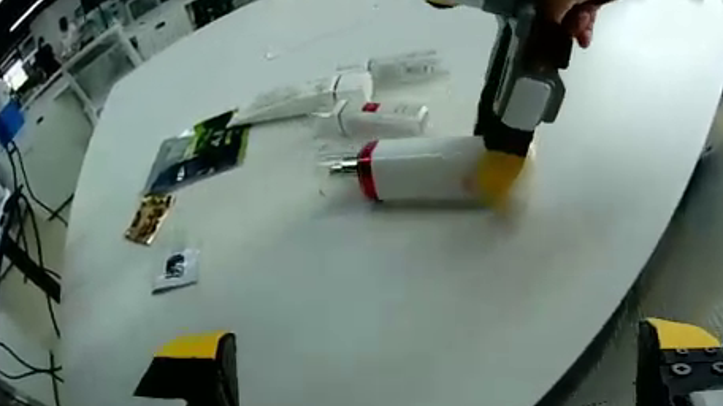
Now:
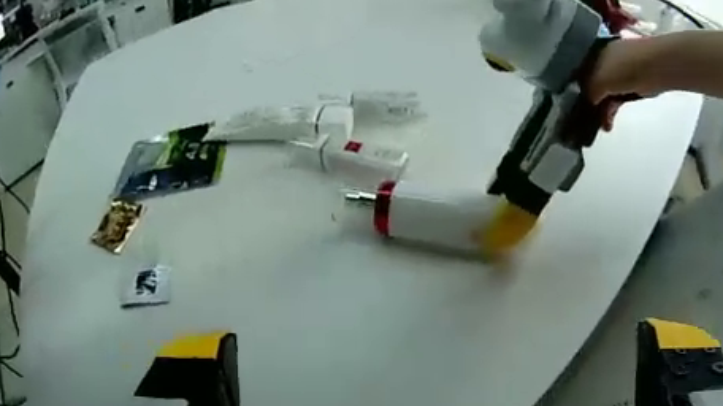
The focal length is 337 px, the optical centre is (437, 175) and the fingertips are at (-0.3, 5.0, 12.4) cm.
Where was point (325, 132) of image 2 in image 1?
[343, 99]
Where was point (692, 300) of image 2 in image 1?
out of view
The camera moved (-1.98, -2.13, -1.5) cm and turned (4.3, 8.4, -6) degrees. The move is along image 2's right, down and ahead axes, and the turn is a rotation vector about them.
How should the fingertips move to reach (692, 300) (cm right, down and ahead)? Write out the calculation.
Same point in image 1: out of view, so can't triangulate
Depth by eye ≈ 18.0 cm
Right of the camera ≈ 18.6 cm
Down from the camera ≈ 9.1 cm
From the fingertips = (right, down, depth) − fingertips = (18.6, 9.1, 18.0) − (-0.3, 5.0, 12.4) = (18.9, 4.1, 5.6) cm
Between the fingers? no
